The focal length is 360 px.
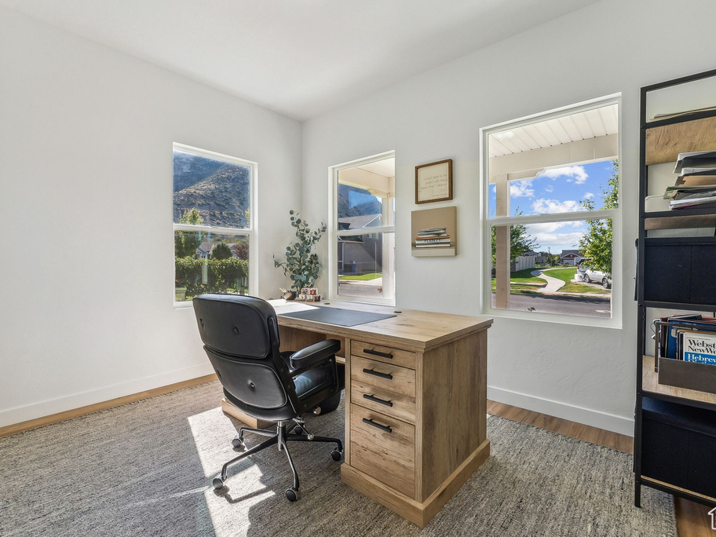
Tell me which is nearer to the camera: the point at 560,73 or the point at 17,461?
the point at 17,461

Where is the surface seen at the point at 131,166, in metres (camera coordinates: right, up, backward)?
(-1.91, 0.85, -2.89)

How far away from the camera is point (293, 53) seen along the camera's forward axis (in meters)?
2.91

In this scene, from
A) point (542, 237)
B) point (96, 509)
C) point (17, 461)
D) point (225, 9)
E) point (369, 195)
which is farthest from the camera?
point (369, 195)

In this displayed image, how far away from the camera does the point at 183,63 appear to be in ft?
9.87

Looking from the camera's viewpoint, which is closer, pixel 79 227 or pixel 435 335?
pixel 435 335

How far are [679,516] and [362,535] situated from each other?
139 cm

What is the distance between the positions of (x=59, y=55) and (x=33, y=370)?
90.7 inches

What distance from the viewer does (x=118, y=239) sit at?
2.82 metres

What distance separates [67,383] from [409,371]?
264cm

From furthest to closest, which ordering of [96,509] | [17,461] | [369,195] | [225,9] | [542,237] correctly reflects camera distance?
[369,195], [542,237], [225,9], [17,461], [96,509]

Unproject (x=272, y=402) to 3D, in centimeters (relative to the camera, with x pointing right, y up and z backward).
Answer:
(-41, -63, -167)

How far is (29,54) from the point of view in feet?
7.83

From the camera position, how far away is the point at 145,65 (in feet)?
9.71

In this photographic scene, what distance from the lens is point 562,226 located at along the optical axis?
2682 mm

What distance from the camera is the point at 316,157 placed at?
4.20 meters

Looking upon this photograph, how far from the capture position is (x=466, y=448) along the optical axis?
6.22 ft

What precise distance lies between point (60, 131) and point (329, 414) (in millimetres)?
2891

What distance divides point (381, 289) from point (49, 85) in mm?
3206

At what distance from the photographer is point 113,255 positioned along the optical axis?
2.79 m

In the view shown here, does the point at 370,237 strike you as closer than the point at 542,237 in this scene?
No

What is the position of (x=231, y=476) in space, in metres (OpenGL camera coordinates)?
(-0.67, -1.10, -1.84)

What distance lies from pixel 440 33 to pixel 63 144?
9.61ft
